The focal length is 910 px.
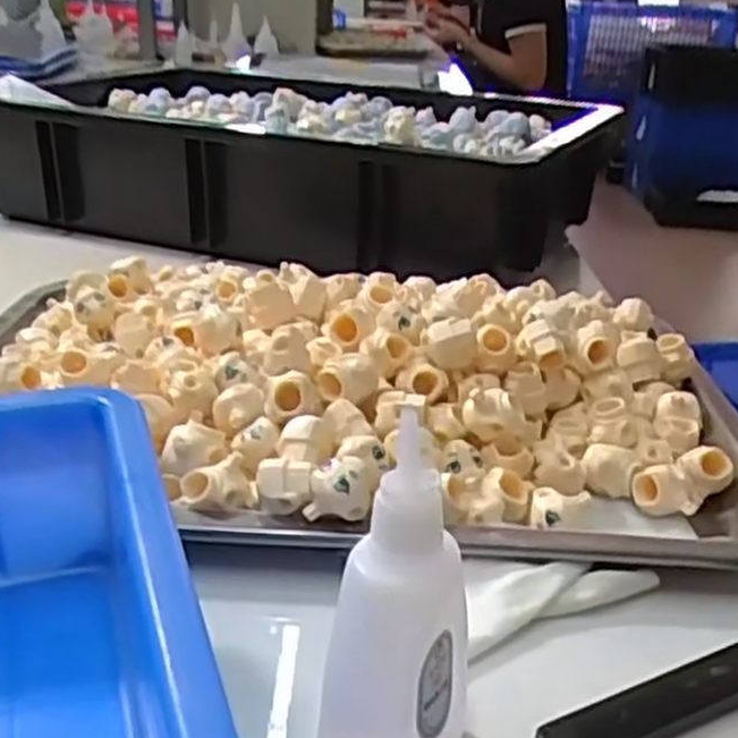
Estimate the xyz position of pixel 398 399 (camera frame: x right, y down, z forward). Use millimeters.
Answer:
(11, 12, 342)

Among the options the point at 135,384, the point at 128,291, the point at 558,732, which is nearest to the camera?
the point at 558,732

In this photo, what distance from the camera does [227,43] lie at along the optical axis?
1.599 m

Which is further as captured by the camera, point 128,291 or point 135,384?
point 128,291

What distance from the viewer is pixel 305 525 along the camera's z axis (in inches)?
11.76

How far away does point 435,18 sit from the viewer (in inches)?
89.92

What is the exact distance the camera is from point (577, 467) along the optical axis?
346 mm

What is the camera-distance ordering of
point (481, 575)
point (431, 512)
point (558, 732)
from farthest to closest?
point (481, 575), point (558, 732), point (431, 512)

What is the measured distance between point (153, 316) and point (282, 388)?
13.3 cm

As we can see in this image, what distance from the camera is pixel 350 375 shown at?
1.142 feet

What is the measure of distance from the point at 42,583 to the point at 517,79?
234.7 centimetres

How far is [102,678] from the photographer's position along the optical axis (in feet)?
0.820

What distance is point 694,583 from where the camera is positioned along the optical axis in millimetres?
306

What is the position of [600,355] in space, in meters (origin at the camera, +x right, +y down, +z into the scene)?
(0.099, -0.006, 0.389)

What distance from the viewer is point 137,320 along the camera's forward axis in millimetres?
423

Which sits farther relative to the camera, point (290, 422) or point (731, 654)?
point (290, 422)

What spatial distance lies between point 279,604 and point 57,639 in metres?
0.068

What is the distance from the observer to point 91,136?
627 millimetres

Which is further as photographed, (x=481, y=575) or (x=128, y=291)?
(x=128, y=291)

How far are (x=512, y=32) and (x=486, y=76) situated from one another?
228 millimetres

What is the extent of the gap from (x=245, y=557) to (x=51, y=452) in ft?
0.239

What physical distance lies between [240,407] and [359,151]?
262 mm

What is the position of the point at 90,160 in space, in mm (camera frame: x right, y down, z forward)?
(-196, -146, 643)
